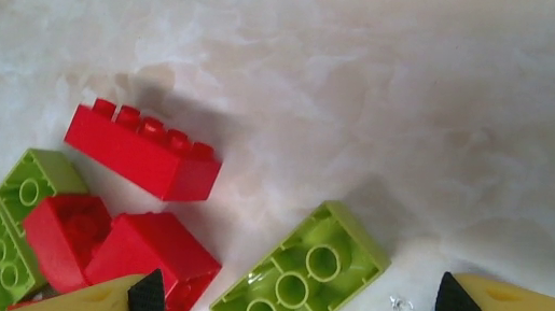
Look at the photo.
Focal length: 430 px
Q1. After mirroring the image left-to-right, on which side of the gripper, left or right, would the long red plastic brick seen at (175, 168) sit?
A1. right

Q2. Which half of the photo should I crop off to remove the long red plastic brick seen at (175, 168), left or right?
A2. left

Q3. Trimming the picture strip by strip from its bottom, does the long red plastic brick seen at (175, 168) survive longer than the small square red plastic brick seen at (143, 243)?
A3. yes

